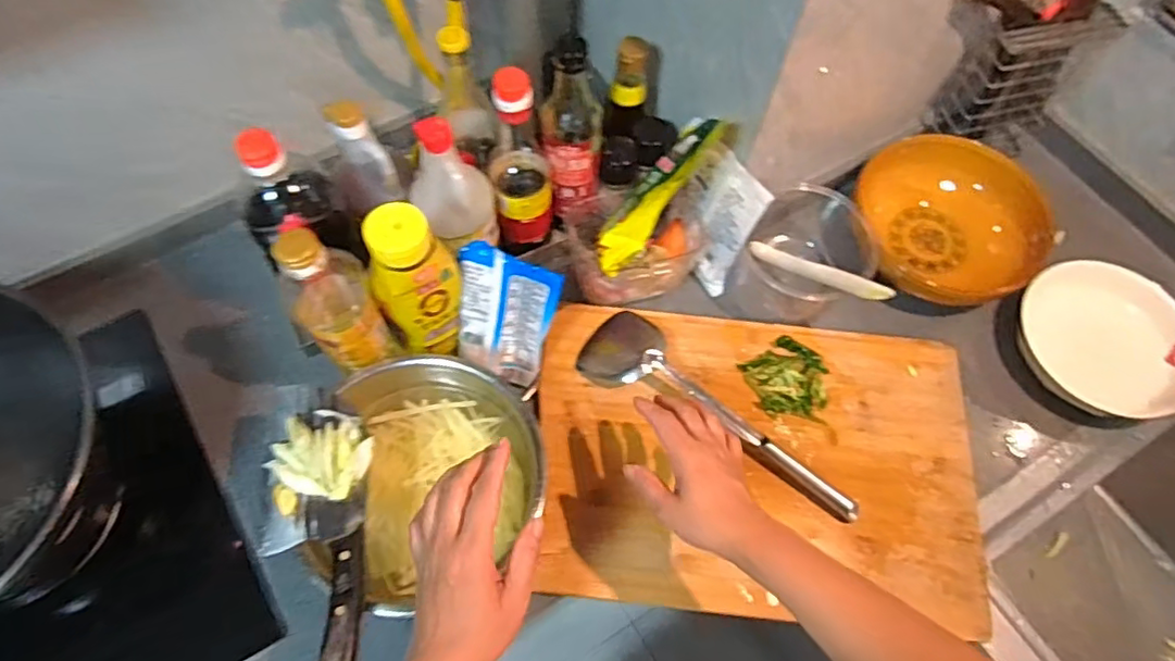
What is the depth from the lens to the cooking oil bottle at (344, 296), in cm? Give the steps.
Edges: (295, 218), (361, 369)
True size across the view ≈ 15.5 cm
Size in the image = √((361 - 295)² + (369 - 218)²) = 165 px
Focal length ≈ 650 px
Depth = focal length × true size / size in the image = 650 × 15.5 / 165 = 61.1 cm
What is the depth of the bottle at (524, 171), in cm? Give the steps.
Edges: (499, 67), (532, 251)
True size across the view ≈ 20.4 cm
Size in the image = √((532 - 499)² + (251 - 67)²) = 187 px
Depth = focal length × true size / size in the image = 650 × 20.4 / 187 = 70.9 cm
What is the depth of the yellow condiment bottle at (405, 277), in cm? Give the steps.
Edges: (401, 201), (429, 353)
True size across the view ≈ 15.3 cm
Size in the image = √((429 - 401)² + (353 - 201)²) = 155 px
Depth = focal length × true size / size in the image = 650 × 15.3 / 155 = 64.2 cm
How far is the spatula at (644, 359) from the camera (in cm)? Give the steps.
Edges: (578, 352), (858, 508)
True size across the view ≈ 34.3 cm
Size in the image = √((858 - 578)² + (508 - 352)²) = 321 px
Depth = focal length × true size / size in the image = 650 × 34.3 / 321 = 69.5 cm
